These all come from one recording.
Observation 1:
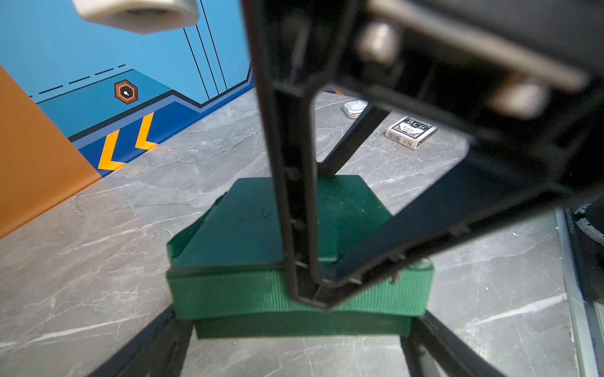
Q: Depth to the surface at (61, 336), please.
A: About 24.0 cm
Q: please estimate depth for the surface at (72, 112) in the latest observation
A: About 40.3 cm
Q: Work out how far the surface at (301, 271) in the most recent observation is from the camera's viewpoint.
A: About 6.2 cm
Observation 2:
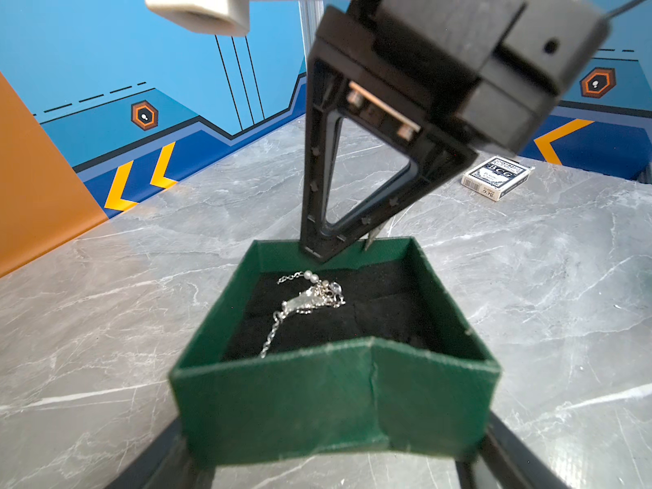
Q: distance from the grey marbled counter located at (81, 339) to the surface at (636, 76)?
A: About 85.2 cm
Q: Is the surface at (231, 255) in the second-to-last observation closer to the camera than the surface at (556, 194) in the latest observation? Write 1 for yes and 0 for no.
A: 1
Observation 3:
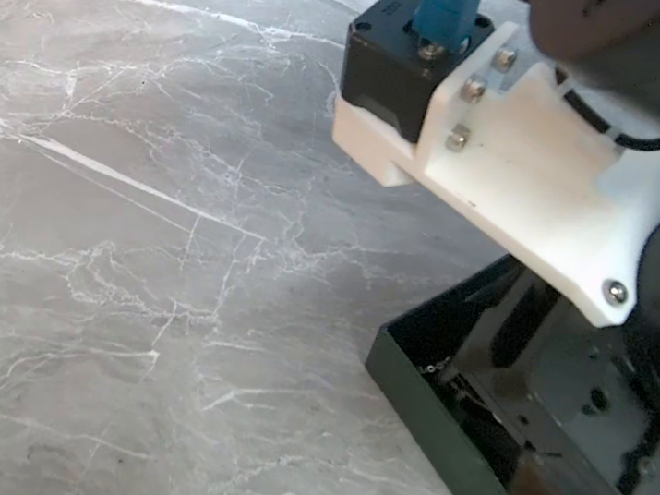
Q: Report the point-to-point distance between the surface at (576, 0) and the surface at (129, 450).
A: About 20.4 cm
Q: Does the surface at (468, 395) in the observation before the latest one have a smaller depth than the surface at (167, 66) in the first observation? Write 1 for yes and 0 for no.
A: 1
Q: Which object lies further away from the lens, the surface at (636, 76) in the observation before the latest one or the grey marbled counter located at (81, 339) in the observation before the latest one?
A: The surface at (636, 76) in the observation before the latest one
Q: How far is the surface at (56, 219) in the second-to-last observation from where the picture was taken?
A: About 45.7 cm
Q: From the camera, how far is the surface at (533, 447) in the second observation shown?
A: About 21.0 cm
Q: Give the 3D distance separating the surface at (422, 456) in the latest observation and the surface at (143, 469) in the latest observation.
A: About 10.4 cm
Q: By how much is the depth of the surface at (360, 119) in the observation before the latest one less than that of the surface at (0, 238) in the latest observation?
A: 16.5 cm
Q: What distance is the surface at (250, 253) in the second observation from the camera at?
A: About 12.8 cm
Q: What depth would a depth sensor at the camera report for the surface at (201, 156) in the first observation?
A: About 46.0 cm
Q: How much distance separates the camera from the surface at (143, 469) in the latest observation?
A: About 23.3 cm
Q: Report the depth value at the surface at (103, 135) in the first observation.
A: About 45.2 cm
